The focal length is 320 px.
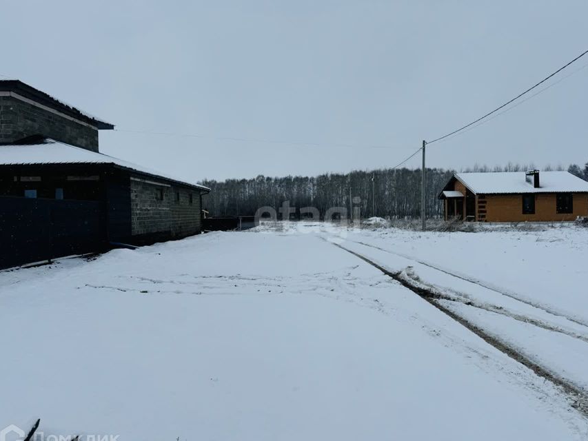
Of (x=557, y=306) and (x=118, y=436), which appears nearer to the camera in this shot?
(x=118, y=436)

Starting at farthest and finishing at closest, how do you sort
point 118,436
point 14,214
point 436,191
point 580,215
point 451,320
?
point 436,191
point 580,215
point 14,214
point 451,320
point 118,436

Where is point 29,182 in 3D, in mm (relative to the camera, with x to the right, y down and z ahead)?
(-10497, -1526, 13290)

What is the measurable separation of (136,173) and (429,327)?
13.6m

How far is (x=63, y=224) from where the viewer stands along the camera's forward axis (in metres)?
10.7

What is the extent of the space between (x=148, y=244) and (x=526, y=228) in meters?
22.8

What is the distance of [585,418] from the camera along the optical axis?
2.43 metres

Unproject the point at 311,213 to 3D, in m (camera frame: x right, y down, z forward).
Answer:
(4.06, -1.44, 70.51)

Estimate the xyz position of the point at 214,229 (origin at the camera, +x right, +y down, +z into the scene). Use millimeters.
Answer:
(-7170, 779, 29358)

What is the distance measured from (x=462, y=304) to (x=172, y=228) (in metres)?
16.8

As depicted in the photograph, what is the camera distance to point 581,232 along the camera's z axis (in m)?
16.0

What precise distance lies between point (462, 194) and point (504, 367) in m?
31.6

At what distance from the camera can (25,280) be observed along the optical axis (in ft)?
25.6

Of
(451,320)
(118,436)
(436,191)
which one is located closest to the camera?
(118,436)

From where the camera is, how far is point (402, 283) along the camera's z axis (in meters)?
7.16

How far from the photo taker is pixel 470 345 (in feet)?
12.4

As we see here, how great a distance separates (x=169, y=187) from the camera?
18.8 meters

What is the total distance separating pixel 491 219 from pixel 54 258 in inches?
1184

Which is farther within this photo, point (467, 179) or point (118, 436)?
point (467, 179)

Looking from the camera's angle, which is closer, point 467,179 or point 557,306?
point 557,306

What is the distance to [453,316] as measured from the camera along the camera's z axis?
491cm

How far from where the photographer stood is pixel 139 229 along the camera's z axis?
586 inches

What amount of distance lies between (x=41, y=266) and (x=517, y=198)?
106ft
